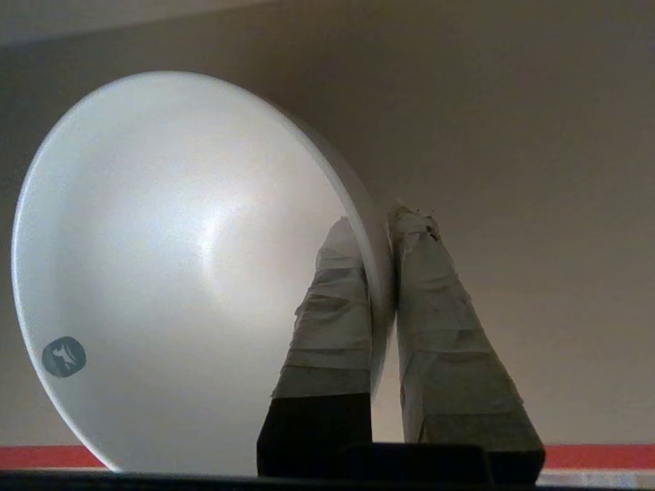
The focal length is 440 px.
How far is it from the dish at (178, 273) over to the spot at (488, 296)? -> 13.4 cm
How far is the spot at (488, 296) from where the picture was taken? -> 19.9 cm
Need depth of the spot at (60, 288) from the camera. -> 15.2 cm
